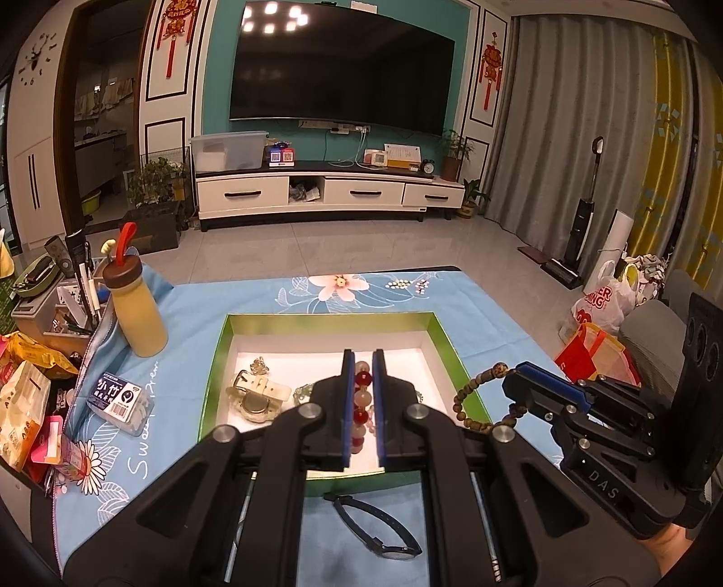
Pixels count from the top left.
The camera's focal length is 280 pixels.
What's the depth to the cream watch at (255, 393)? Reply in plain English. The distance between the lens and the cream watch at (255, 393) is 252 mm.
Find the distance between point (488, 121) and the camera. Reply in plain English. From the lens, point (488, 121) is about 2142 mm away.
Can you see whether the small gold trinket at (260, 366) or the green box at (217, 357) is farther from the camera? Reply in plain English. Between the small gold trinket at (260, 366) and the green box at (217, 357), the one lying at greater depth is the small gold trinket.
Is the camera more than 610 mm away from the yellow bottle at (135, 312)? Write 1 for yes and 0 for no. 0
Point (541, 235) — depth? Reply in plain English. In camera coordinates, point (541, 235) has a depth of 2050 mm.
